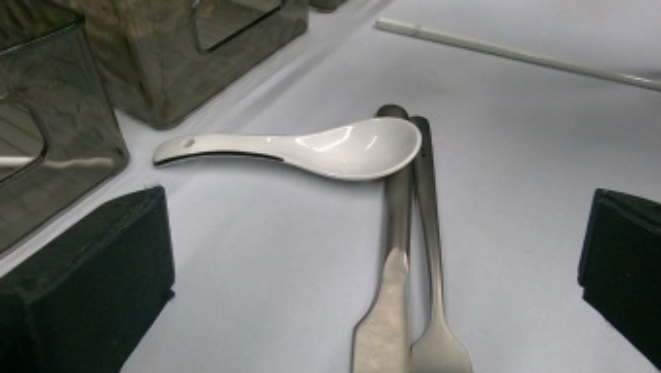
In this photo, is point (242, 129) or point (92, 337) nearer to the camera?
point (92, 337)

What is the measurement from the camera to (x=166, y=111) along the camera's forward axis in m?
0.227

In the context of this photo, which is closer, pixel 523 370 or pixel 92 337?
pixel 92 337

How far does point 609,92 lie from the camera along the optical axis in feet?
0.934

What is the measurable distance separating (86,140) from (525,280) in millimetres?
202

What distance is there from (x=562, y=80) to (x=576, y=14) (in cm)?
12.1

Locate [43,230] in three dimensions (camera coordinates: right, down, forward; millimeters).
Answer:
(-126, 19, 187)

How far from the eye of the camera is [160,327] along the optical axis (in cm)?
16.1

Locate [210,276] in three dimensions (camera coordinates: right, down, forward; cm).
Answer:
(-4.9, 3.7, 17.6)

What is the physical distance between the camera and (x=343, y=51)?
30.1 centimetres

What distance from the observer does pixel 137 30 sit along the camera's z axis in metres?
0.190

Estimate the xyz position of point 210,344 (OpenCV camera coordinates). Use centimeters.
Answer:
(-4.4, 5.8, 15.7)

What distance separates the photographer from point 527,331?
0.166m

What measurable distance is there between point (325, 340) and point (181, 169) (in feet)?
0.374

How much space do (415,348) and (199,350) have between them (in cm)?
8.0

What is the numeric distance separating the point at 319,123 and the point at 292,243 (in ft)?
0.279

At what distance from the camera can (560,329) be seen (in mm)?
167

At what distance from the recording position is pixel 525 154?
0.774 feet

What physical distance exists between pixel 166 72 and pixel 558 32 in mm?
310

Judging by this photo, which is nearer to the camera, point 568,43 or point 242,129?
point 242,129

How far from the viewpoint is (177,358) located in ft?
0.503

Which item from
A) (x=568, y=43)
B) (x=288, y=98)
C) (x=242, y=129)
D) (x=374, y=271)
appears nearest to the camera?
(x=374, y=271)

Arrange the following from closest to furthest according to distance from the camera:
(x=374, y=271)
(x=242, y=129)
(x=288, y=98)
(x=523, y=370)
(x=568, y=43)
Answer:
(x=523, y=370) < (x=374, y=271) < (x=242, y=129) < (x=288, y=98) < (x=568, y=43)
